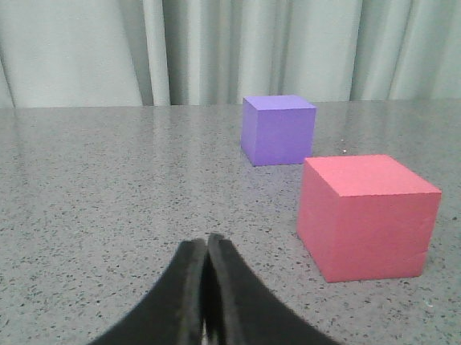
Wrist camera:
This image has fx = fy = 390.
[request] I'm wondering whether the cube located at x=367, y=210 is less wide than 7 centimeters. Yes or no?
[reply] no
